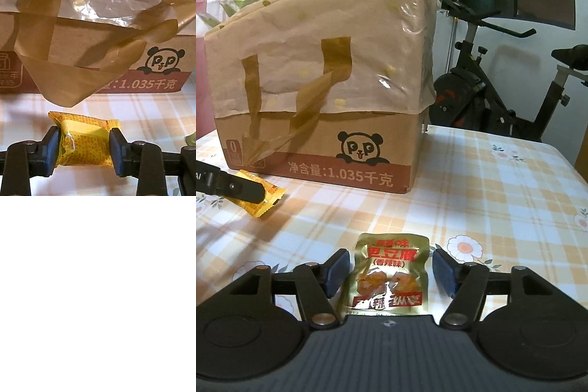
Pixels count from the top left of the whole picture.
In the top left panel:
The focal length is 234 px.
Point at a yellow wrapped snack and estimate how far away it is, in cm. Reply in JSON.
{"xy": [83, 144], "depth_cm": 14.1}
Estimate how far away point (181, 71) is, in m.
0.251
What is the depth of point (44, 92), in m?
0.165
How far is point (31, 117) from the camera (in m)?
0.210
